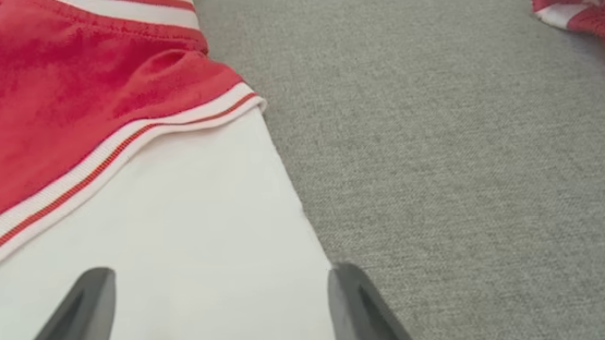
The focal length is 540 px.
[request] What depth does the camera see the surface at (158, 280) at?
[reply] 15.7 cm
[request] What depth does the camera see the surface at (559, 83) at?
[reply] 23.0 cm
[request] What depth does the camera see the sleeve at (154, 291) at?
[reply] 15.3 cm
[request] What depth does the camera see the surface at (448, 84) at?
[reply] 23.3 cm
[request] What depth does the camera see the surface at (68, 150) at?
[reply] 20.0 cm
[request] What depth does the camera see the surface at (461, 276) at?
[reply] 15.5 cm
